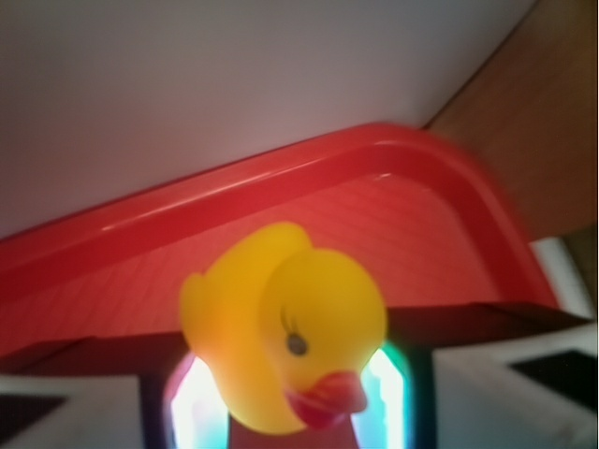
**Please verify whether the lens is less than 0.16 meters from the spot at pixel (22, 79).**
yes

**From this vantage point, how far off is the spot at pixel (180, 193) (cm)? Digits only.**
12.4

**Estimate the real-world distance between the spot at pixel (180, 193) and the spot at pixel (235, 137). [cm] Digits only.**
3.2

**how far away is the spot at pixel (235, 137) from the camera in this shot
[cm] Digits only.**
11.6

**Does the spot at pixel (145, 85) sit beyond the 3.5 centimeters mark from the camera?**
yes

